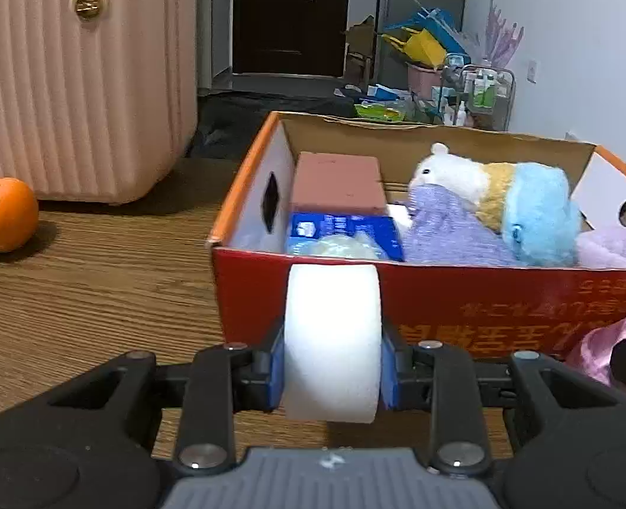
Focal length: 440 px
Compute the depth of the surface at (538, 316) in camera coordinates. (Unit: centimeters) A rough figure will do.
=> 21
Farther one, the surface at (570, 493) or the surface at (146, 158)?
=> surface at (146, 158)
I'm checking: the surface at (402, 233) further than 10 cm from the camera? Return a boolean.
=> true
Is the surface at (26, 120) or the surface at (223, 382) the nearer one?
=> surface at (223, 382)
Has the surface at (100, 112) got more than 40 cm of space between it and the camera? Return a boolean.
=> false
